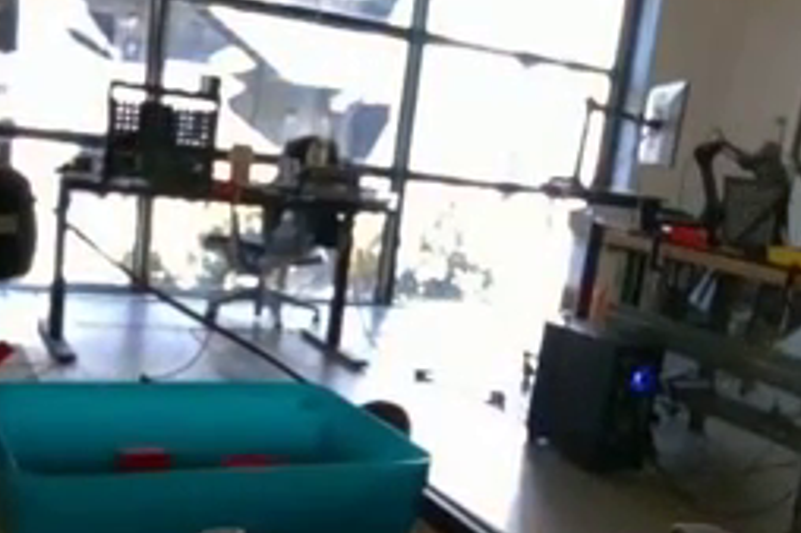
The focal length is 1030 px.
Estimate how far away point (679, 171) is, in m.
4.196
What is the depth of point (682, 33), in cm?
486.5
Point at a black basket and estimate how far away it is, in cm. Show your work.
Pixel: (162, 118)
Edge pixels: (108, 131), (211, 141)
Span in pixels = sqrt((211 - 108)**2 + (141 - 131)**2) = 103 px
True span ~ 39.6 cm
Depth = focal length * true span / span in pixels = 1030 * 39.6 / 103 = 396.0 cm
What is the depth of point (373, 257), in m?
4.783
